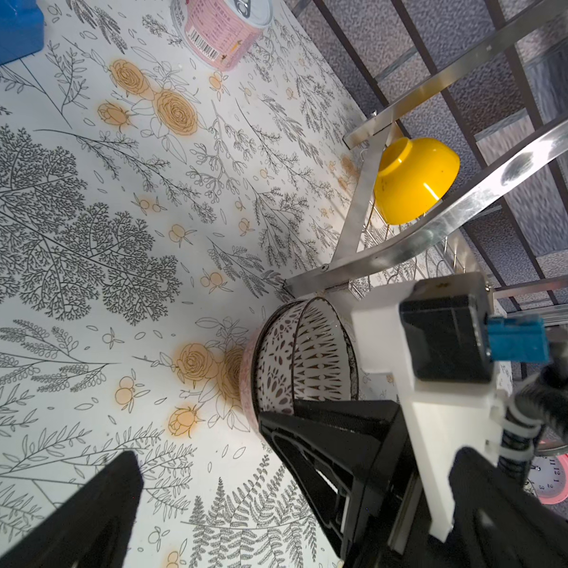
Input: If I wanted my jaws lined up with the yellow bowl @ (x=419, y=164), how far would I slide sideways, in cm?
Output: right 14.4cm
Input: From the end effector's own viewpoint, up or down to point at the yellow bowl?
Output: up
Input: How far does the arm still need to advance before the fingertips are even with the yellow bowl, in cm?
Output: 31.8cm
